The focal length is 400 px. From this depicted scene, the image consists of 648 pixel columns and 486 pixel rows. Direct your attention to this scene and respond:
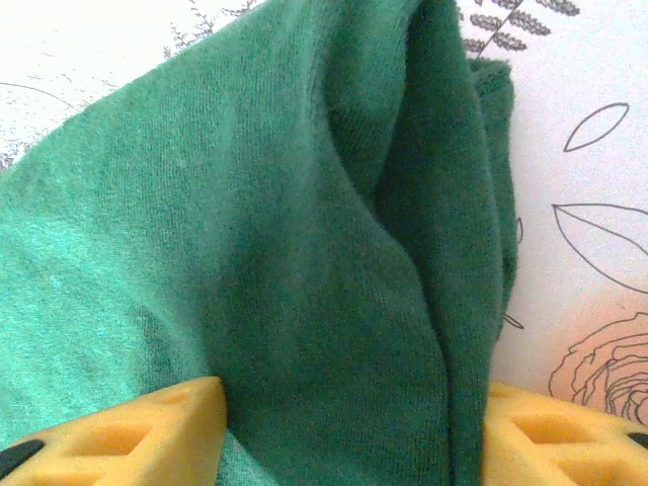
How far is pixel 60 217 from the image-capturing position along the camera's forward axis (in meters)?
0.104

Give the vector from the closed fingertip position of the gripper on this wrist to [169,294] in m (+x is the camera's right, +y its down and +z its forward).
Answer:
(-0.039, -0.023, 0.002)

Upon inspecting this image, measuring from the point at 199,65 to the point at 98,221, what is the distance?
0.152ft

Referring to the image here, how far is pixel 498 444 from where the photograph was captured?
0.063 m

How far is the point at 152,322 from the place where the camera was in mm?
104

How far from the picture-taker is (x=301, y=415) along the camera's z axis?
8.6 cm

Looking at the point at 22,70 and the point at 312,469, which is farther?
the point at 22,70

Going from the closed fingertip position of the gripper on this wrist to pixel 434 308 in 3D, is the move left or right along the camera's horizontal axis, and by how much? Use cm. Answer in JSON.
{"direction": "right", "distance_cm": 2.0}

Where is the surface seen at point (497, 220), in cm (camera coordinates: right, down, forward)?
(3.4, -0.5, 7.9)

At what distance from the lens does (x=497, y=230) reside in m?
0.078

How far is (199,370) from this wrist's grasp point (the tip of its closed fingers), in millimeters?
32

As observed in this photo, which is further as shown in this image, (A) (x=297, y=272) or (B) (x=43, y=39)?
(B) (x=43, y=39)

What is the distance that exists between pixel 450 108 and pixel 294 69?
33mm

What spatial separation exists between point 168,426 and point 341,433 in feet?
0.114

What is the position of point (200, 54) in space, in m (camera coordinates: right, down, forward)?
(-0.030, -0.044, 0.092)

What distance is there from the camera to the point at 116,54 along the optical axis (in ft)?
0.467

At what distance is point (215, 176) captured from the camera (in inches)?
3.55

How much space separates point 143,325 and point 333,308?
56 millimetres

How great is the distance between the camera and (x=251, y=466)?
0.093 metres

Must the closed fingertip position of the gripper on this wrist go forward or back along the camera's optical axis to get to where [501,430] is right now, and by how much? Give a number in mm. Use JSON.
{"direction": "back", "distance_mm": 29}

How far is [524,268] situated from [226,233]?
0.066 meters

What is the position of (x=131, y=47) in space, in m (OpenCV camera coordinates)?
(-0.069, -0.069, 0.138)

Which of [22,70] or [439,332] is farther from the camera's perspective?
[22,70]

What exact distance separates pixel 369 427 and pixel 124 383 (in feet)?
0.229

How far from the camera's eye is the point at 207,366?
0.094m
